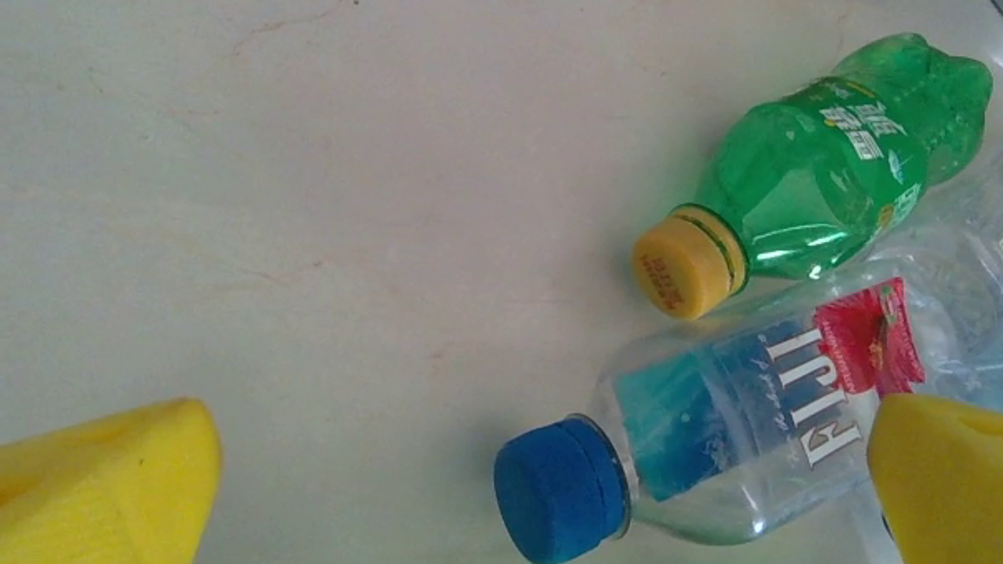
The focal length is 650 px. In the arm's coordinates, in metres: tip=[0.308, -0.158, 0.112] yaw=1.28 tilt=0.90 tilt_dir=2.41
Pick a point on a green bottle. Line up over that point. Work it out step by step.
Green bottle: at (826, 165)
Where the gripper would land: (376, 425)
Offset right in the image ≈ 0.120 m
Offset up in the image ≈ 0.073 m
Image right, in the arm's axes = (cos(yaw), sin(yaw)) = (cos(1.28), sin(1.28)) = (0.287, 0.958)
Image up, in the arm's axes = (-sin(yaw), cos(yaw)) = (-0.958, 0.287)
Move = offset right · image right + offset up · image up = 0.120 · (0.287, 0.958) + 0.073 · (-0.958, 0.287) = (-0.035, 0.136) m
Goal = tip + move = (0.308, -0.158) + (-0.035, 0.136) = (0.273, -0.022) m
Distance to move = √((-0.035)² + 0.136²) = 0.140 m
Lined up already (within 0.02 m)? 0.140 ≥ 0.02, so no
